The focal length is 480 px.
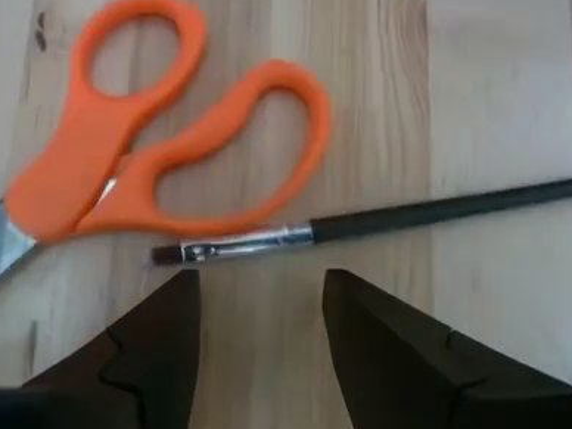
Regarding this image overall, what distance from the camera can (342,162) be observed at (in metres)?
0.12

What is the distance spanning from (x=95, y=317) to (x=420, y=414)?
0.07 metres

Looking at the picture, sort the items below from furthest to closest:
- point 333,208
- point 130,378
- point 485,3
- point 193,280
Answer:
point 485,3
point 333,208
point 193,280
point 130,378

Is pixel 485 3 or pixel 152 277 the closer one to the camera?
pixel 152 277

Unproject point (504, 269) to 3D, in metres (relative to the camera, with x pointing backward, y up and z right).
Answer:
(-0.127, -0.014, 0.054)

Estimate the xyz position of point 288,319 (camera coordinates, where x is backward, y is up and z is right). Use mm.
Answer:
(-112, -24, 0)

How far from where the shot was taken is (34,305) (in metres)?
0.10

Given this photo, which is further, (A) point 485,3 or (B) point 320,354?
(A) point 485,3

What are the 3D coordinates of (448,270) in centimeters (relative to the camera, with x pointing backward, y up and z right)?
(-12.3, -1.4, 3.9)

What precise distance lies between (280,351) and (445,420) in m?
0.05

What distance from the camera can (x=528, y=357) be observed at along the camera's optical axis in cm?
12.3

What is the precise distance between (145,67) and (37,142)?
0.106ft

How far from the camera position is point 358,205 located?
0.12m

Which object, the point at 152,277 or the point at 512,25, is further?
the point at 512,25

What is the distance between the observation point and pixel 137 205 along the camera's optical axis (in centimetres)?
10.6

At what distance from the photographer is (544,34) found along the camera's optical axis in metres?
0.14

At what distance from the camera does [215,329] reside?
10.8cm

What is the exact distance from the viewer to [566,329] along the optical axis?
12.7 cm

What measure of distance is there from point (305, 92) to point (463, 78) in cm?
4.5

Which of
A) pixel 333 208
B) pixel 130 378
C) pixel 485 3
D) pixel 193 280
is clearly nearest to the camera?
pixel 130 378

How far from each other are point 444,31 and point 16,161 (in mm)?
117

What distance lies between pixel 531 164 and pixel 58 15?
0.13 metres

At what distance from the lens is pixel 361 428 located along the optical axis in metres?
0.09
